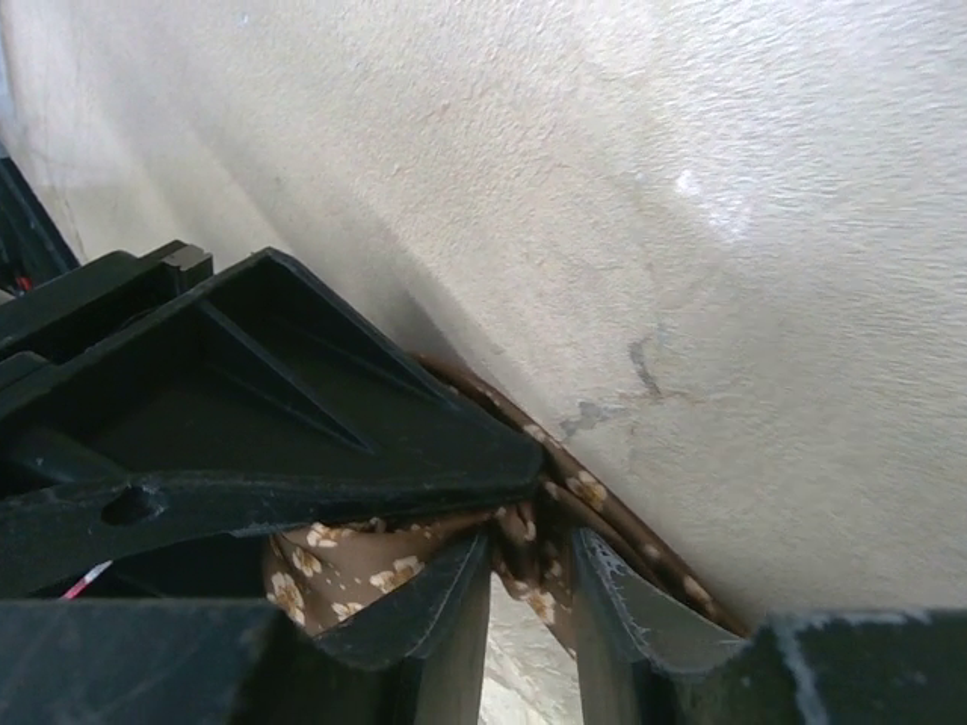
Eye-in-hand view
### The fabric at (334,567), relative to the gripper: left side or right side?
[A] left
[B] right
A

